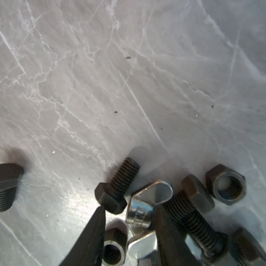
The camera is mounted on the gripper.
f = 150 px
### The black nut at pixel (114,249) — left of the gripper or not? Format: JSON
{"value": true}

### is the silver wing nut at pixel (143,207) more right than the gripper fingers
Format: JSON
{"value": true}

